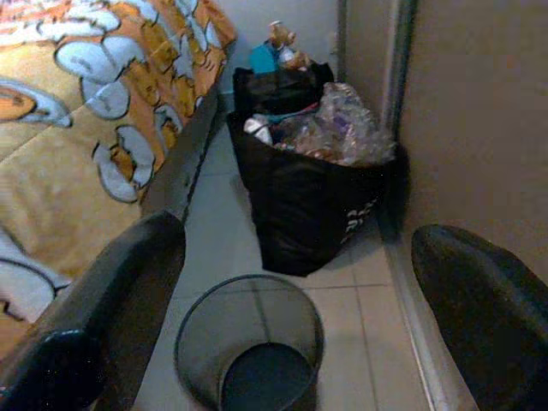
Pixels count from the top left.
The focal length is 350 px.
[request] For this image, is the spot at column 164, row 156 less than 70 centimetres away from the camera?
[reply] No.
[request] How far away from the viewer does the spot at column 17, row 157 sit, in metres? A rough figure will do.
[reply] 0.47 metres.
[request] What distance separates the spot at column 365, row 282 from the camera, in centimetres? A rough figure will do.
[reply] 88 centimetres.
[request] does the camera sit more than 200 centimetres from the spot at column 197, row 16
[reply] No.
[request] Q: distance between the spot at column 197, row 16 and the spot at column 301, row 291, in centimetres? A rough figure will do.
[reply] 109 centimetres.
